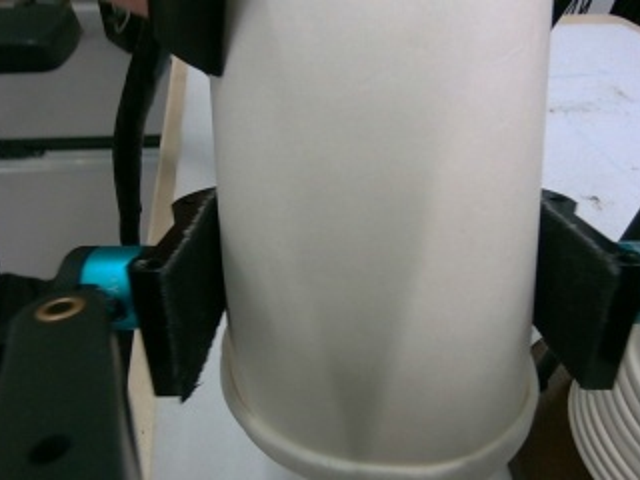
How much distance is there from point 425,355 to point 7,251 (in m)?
1.254

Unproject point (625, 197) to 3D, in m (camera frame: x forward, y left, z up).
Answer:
(0.271, -0.196, 0.028)

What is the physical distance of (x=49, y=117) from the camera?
1.467 meters

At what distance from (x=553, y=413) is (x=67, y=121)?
5.409ft

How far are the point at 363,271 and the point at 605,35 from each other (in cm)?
57.9

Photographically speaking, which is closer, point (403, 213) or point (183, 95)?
point (403, 213)

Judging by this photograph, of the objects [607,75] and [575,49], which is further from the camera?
[575,49]

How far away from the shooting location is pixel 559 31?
49.2 cm

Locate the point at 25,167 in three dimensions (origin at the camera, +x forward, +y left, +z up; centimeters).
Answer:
(129.8, 86.7, 21.5)

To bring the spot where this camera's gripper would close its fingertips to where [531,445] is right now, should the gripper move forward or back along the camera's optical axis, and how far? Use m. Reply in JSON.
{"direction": "forward", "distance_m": 0.039}

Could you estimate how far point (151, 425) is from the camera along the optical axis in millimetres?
165

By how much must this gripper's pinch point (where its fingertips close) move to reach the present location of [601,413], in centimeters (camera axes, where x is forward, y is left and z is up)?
(2.3, -7.7, -4.9)

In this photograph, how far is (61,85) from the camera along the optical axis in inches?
64.41

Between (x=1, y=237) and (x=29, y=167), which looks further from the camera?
(x=29, y=167)

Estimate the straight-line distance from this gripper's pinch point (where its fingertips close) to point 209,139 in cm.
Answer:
23.2

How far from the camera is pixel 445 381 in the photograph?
75 millimetres

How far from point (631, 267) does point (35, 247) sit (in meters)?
1.255

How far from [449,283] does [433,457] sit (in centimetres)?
3.3

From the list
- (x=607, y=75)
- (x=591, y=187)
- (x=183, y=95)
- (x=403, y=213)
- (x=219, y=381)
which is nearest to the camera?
(x=403, y=213)

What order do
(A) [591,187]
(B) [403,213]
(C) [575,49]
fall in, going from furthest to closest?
1. (C) [575,49]
2. (A) [591,187]
3. (B) [403,213]

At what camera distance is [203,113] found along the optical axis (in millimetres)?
336

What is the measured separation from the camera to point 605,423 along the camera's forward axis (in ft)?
0.438

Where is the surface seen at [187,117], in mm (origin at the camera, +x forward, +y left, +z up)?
(330, 100, 93)

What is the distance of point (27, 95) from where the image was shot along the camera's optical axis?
1.569m

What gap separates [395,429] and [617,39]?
0.577m

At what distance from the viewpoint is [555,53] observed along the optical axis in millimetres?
443

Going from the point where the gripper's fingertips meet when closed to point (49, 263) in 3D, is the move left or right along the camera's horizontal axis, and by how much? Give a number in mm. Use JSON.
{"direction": "left", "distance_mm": 652}
